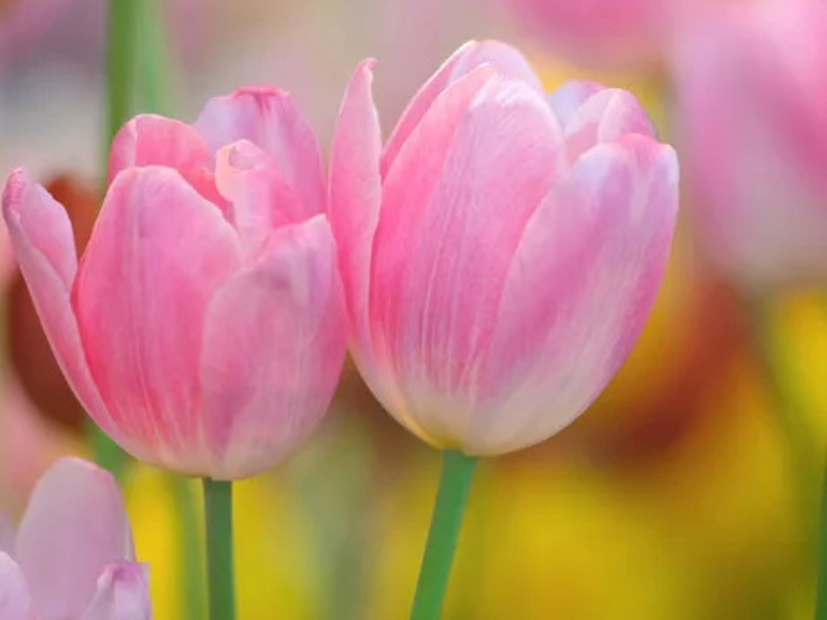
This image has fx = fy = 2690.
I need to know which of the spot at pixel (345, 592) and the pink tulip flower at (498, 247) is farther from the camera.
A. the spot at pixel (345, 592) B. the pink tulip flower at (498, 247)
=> A. the spot at pixel (345, 592)
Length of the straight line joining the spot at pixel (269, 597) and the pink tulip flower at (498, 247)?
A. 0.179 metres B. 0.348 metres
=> A. 0.179 metres
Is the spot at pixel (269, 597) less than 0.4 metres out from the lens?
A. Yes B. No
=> B. No
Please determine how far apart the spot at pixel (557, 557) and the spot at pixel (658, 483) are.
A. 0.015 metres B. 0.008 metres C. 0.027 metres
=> C. 0.027 metres
